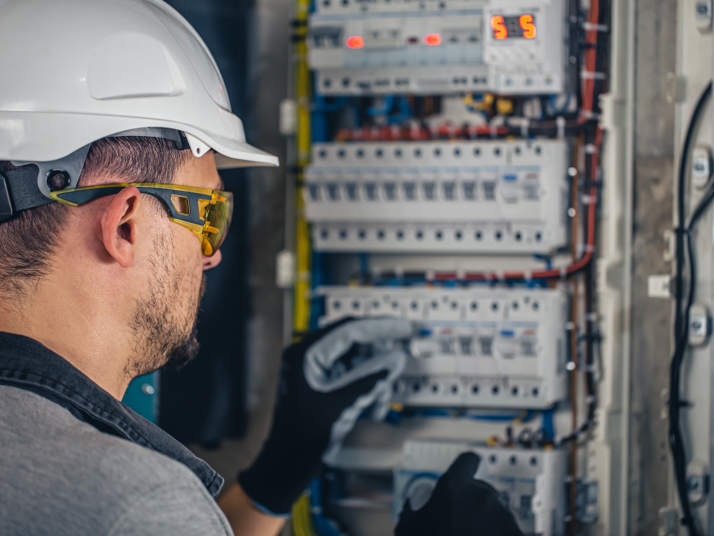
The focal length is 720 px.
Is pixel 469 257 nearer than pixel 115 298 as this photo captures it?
No

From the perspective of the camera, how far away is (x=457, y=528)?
173 cm

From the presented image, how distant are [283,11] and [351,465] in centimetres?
162

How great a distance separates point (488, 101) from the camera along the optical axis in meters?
2.29

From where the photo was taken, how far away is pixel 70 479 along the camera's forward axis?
0.86 m

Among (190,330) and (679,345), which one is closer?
(190,330)

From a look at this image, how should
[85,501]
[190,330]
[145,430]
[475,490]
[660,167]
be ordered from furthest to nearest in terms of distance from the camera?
1. [660,167]
2. [475,490]
3. [190,330]
4. [145,430]
5. [85,501]

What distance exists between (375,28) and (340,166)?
1.48ft

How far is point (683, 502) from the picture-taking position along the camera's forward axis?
1.99 m

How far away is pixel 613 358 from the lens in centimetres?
212

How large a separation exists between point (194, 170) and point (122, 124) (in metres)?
0.16

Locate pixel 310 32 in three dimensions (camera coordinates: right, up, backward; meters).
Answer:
(-0.15, 0.76, -2.33)

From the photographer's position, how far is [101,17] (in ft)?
3.97

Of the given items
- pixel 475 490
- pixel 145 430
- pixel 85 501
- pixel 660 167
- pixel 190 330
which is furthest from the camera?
pixel 660 167

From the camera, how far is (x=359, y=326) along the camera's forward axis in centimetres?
207

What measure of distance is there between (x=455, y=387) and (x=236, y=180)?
1.03 meters

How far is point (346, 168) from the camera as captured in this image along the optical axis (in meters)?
2.32

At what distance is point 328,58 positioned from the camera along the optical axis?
2.30m

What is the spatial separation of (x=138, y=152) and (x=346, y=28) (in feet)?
4.20

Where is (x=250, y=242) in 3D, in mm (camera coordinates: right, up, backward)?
(-390, 94, -2619)

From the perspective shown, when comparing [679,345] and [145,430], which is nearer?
[145,430]

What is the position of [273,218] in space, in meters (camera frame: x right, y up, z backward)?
(-0.31, 0.18, -2.63)

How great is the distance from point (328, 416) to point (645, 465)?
954mm
